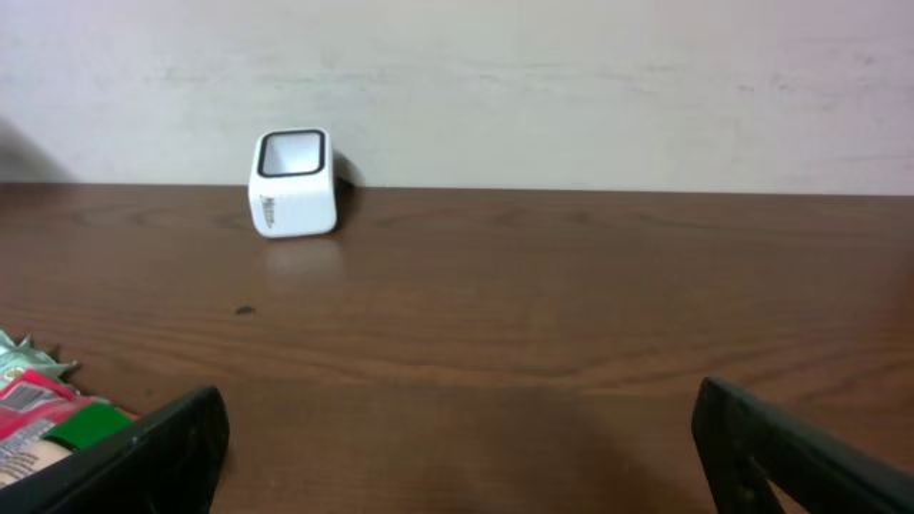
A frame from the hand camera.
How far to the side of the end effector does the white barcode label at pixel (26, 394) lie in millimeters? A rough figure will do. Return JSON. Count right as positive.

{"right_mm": -266}

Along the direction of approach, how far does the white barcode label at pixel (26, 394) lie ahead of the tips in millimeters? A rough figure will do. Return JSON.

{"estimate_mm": 150}

